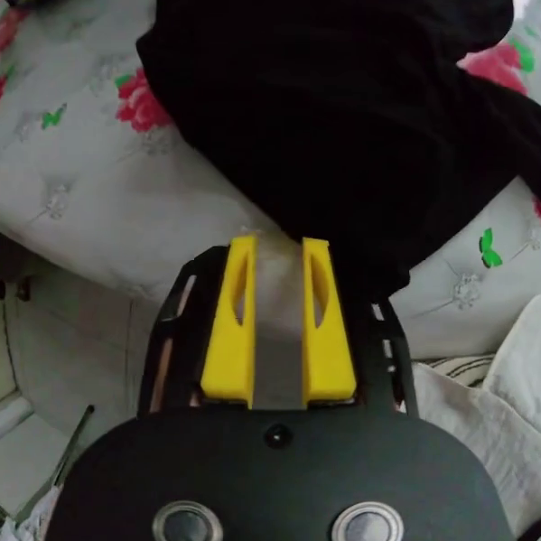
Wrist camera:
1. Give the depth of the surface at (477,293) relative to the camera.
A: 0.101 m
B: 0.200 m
B
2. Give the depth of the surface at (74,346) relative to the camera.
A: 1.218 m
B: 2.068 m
A
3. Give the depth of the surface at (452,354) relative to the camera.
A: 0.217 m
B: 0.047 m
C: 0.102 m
A
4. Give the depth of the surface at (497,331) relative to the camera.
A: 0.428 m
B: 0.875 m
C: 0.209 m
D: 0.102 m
C
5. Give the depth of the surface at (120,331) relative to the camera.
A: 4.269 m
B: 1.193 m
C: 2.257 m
B
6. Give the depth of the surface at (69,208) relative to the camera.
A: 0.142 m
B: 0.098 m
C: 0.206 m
C
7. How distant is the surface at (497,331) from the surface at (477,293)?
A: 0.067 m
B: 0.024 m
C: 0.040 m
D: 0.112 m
A
